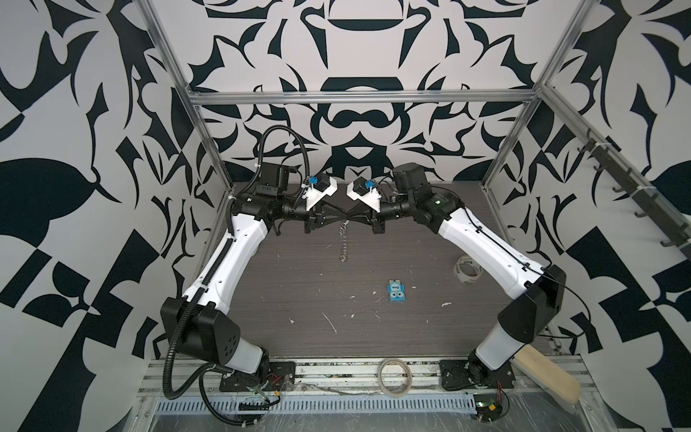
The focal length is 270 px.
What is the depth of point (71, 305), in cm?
55.2
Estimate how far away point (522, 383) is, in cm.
74.0
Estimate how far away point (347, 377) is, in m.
0.765
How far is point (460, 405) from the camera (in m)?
0.716
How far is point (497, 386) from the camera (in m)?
0.736
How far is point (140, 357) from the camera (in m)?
0.747
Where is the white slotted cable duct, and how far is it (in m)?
(291, 404), 0.716 m
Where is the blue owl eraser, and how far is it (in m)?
(397, 290), 0.899 m
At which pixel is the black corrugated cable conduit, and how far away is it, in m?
(169, 392), 0.361 m
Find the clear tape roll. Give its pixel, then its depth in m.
(409, 369), 0.758 m
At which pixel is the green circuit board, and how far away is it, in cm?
(488, 408), 71.6 cm
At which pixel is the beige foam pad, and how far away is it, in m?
(567, 387), 0.713 m
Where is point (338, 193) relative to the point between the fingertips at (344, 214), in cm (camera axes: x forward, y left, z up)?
-8.5, 1.2, 4.7
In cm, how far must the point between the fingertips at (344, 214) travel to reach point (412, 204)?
18.2
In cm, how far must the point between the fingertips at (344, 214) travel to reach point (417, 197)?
19.3
